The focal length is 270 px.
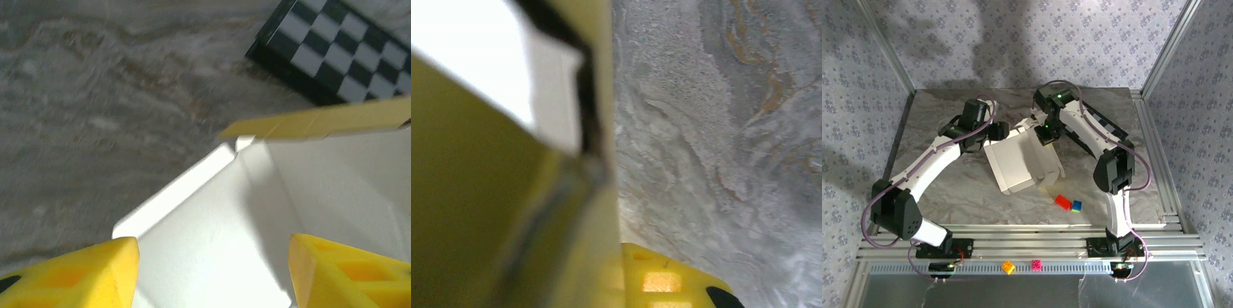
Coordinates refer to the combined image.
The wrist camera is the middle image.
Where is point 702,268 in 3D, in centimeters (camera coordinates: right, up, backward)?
(8.2, -11.1, -26.0)

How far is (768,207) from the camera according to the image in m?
0.232

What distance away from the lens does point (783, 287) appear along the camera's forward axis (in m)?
0.255

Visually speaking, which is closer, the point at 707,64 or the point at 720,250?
the point at 707,64

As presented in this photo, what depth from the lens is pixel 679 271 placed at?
7.1 cm

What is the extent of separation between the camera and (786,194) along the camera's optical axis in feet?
0.744

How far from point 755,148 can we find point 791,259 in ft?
0.375

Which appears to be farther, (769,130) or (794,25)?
(769,130)

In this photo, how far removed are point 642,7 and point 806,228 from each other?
0.749 feet

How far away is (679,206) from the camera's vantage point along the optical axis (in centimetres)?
24.2

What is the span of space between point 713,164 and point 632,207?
0.081 m

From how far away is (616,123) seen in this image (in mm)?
226

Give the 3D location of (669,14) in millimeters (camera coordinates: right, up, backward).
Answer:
(39, 101, -196)

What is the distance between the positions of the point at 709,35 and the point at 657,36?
1.46 inches

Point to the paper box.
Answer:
[468, 209]

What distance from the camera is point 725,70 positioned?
203 mm

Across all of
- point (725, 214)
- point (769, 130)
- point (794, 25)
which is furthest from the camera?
point (725, 214)

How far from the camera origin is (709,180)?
0.759 ft
